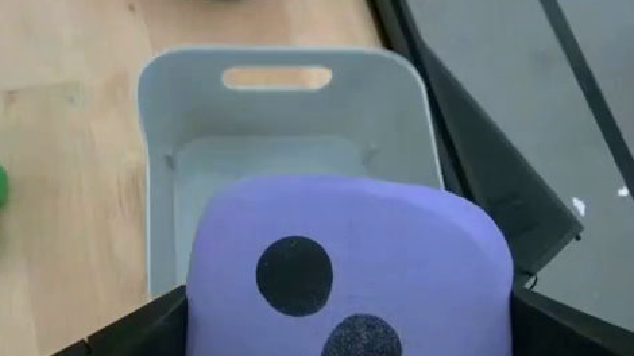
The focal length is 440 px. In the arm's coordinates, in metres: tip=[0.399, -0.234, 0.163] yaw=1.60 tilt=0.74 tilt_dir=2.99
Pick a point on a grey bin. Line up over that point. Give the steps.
Grey bin: pixel (287, 116)
Where the gripper would land: (343, 299)
Error right in the image ≈ 0.000 m
Error up in the image ≈ 0.134 m
Image right, in the arm's axes = (cos(yaw), sin(yaw)) = (cos(1.60), sin(1.60)) = (-0.029, 1.000)
Image up, in the arm's axes = (-sin(yaw), cos(yaw)) = (-1.000, -0.029)
Move = error right · image right + error up · image up = 0.000 · (-0.029, 1.000) + 0.134 · (-1.000, -0.029) = (-0.134, -0.004) m
New position = tip + move = (0.399, -0.234) + (-0.134, -0.004) = (0.265, -0.238) m
Distance to move = √((-0.134)² + (-0.004)²) = 0.134 m
Lined up before the move (within 0.02 m)? 0.134 ≥ 0.02, so no
